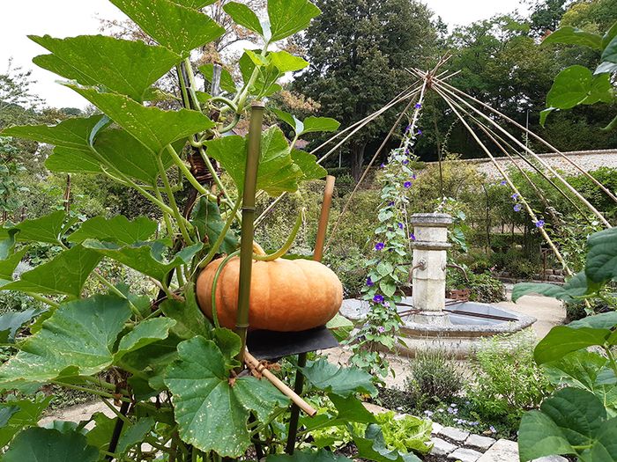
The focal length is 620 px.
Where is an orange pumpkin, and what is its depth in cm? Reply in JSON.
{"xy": [274, 294], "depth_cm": 146.8}
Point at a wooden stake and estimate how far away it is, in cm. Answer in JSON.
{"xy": [278, 385], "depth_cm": 138.3}
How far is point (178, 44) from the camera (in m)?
1.41
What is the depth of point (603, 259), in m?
1.41
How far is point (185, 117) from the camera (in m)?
1.35
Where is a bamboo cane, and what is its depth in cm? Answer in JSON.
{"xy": [303, 355], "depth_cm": 164.2}
